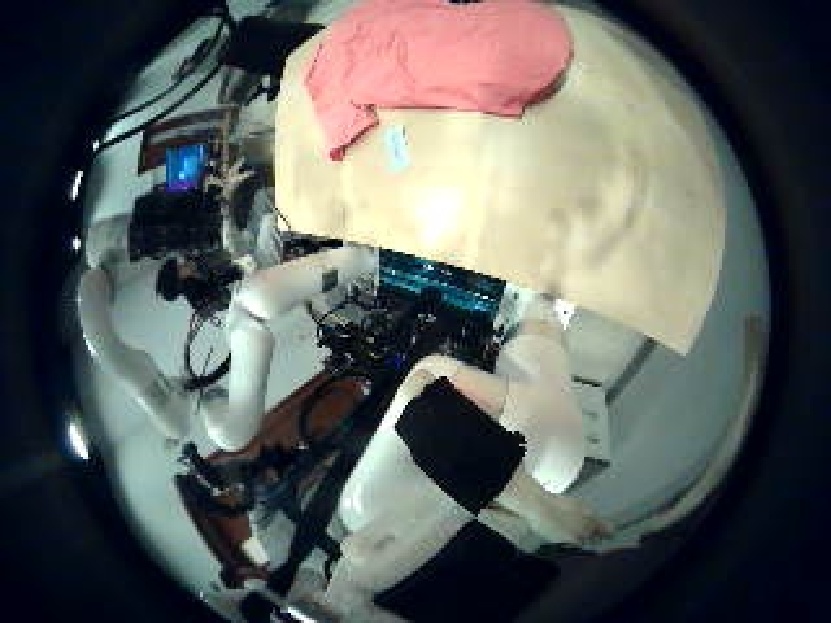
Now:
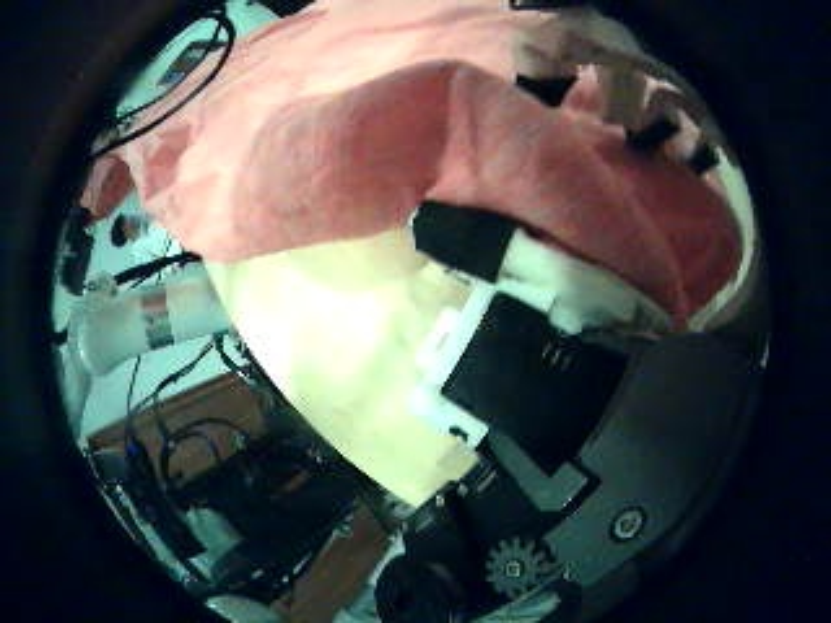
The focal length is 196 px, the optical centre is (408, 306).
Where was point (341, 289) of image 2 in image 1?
[456, 190]
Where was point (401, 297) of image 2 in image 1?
[474, 183]
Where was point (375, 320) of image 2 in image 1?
[469, 193]
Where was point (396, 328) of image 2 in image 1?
[476, 192]
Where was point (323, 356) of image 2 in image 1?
[454, 217]
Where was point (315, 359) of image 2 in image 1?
[450, 221]
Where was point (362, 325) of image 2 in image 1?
[466, 197]
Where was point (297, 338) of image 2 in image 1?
[440, 219]
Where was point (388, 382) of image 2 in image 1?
[479, 210]
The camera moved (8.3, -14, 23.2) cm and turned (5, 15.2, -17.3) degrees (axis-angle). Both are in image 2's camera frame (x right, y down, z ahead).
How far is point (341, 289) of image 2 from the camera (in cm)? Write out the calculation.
Match in image 1: (456, 190)
Lens distortion: too large to triangulate
Depth ≈ 9.7 cm
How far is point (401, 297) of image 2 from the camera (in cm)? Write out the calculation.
Match in image 1: (474, 183)
Lens distortion: too large to triangulate
Depth ≈ 8.3 cm
